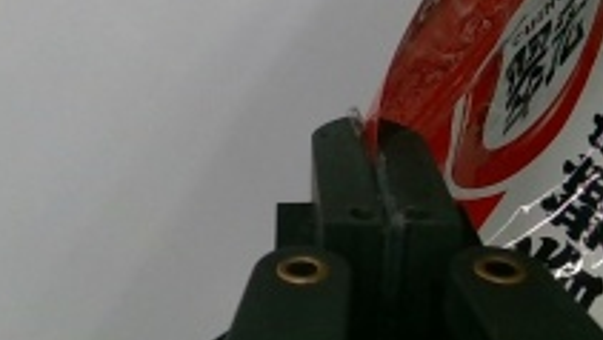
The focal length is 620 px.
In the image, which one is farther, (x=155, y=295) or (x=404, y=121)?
(x=155, y=295)

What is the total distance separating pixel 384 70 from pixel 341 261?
0.722 feet

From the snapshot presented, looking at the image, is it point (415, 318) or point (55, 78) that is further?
point (55, 78)

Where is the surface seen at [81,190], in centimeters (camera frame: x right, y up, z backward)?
(-10.0, -0.9, -28.2)

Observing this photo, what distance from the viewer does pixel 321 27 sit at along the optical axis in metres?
0.304

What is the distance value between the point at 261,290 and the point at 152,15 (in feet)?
0.941

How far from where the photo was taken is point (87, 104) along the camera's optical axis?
0.306 meters

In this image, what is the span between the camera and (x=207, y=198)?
268 millimetres

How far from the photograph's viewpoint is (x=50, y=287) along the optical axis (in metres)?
0.260

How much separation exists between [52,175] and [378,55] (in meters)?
0.162

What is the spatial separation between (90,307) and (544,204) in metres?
0.177

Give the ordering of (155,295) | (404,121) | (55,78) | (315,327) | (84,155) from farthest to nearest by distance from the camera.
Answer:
(55,78) → (84,155) → (155,295) → (404,121) → (315,327)

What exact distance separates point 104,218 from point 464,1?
0.636 ft

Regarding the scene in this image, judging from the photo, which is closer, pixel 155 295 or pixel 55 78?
pixel 155 295

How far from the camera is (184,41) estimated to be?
316mm

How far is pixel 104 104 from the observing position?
0.999 ft

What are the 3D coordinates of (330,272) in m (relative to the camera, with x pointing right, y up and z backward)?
(0.003, -0.012, -0.073)

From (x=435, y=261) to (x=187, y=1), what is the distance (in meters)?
0.281

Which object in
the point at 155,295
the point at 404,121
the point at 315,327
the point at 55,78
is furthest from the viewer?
the point at 55,78

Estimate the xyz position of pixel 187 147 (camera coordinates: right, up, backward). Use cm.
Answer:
(-5.2, 1.1, -28.3)

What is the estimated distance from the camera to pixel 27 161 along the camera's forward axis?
295 millimetres

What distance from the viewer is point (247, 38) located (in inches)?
12.19

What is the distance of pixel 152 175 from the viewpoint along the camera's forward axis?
279 millimetres
